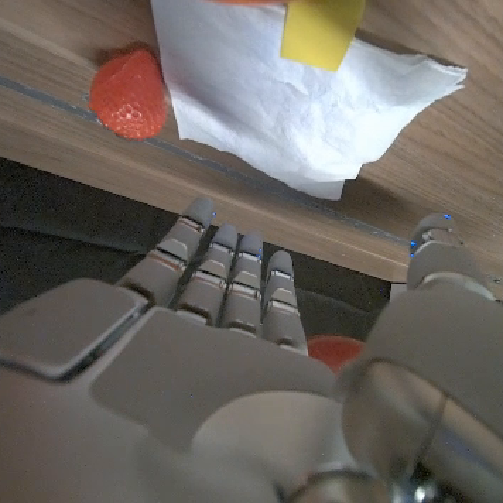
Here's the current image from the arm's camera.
- How far from the camera would you say the yellow block @ column 321, row 27 is? Tell me briefly.
- About 11.3 cm from the camera.
- Judging by the image, how wide do you think the red toy strawberry @ column 130, row 96 is? Answer in a sentence.
- It's about 4.6 cm across.
- Please report the distance between the lens and the cloth @ column 290, row 99. Tell me briefly.
- Around 18.8 cm.
